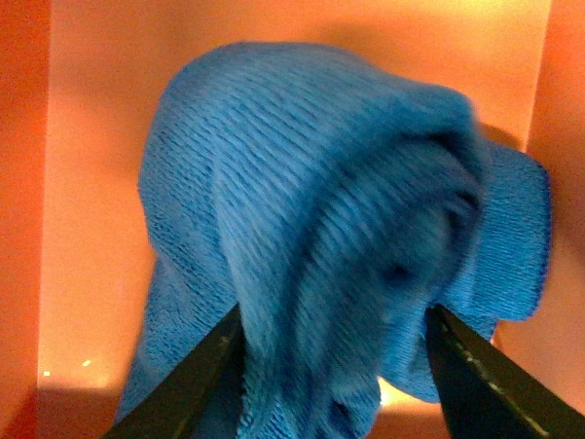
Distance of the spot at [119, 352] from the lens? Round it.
18 cm.

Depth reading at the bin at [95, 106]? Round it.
17 cm.

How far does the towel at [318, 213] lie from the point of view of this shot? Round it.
7 cm.

